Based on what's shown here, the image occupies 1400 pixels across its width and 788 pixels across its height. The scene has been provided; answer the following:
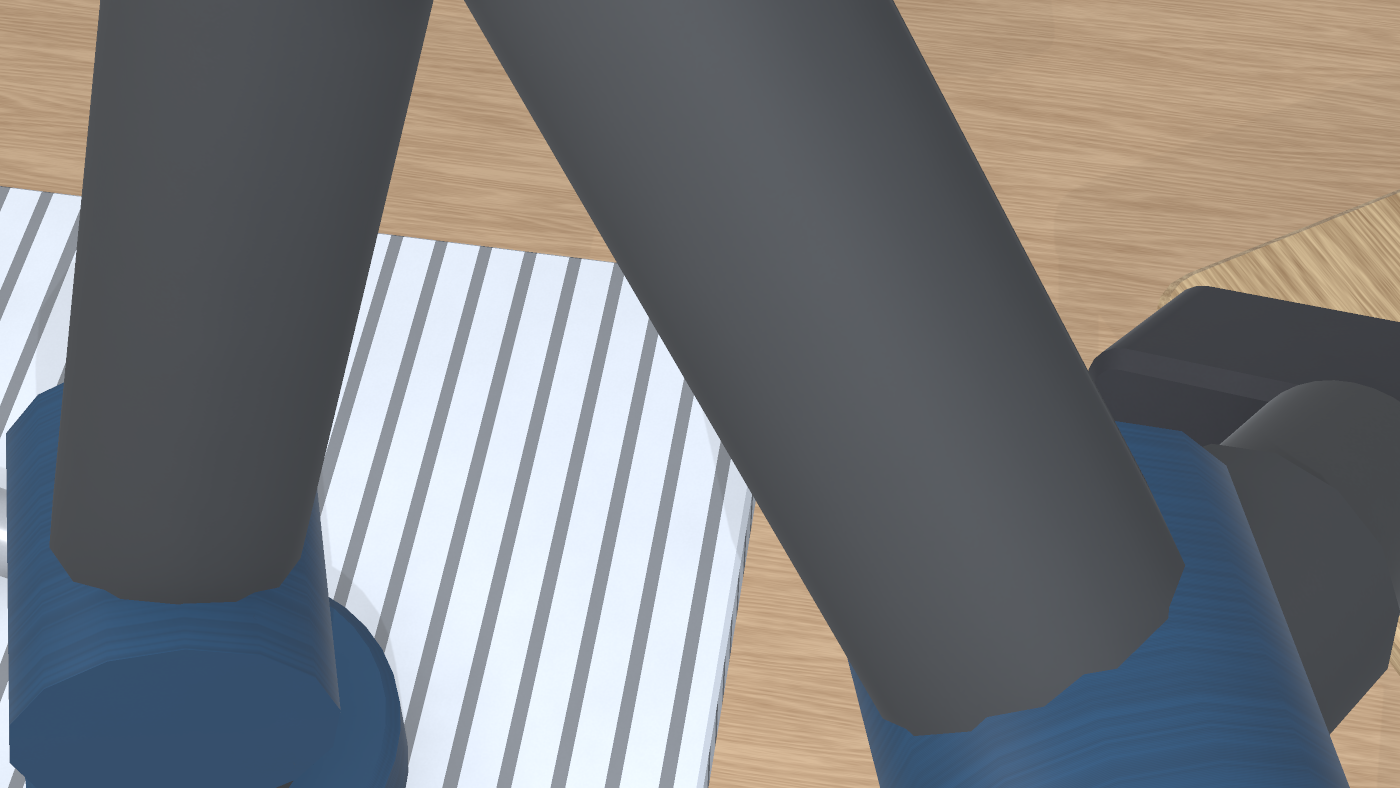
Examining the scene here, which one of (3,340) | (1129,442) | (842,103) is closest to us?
(842,103)

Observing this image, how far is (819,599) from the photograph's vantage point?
17.23 inches

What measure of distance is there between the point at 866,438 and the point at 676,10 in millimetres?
80

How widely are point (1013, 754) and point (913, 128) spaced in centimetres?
11.2

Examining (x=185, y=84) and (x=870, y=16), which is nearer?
(x=870, y=16)

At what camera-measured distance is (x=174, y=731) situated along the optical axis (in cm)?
61.1

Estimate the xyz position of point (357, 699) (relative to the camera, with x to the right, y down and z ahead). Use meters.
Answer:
(-0.102, 0.091, 0.707)

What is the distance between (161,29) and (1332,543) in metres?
0.251

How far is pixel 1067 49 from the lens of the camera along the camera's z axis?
2.214m

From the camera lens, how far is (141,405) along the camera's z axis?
1.743 ft

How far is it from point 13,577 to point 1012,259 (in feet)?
1.043

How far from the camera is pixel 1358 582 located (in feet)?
1.556

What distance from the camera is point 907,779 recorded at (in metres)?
0.438

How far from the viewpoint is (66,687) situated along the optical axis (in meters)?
0.585

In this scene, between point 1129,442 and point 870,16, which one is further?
point 1129,442

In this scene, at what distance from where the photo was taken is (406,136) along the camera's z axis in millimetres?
2138

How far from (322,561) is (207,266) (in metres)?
0.166

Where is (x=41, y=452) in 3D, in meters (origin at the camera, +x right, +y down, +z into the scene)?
(-0.174, 0.015, 0.625)

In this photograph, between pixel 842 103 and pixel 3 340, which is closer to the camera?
pixel 842 103

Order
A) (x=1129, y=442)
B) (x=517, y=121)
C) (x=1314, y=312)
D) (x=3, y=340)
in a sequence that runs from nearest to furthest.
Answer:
(x=1129, y=442)
(x=1314, y=312)
(x=3, y=340)
(x=517, y=121)

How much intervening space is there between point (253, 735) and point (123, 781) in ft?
0.127

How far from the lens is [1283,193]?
6.922 ft

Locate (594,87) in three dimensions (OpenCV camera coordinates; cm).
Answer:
(-1.7, -5.1, 38.9)
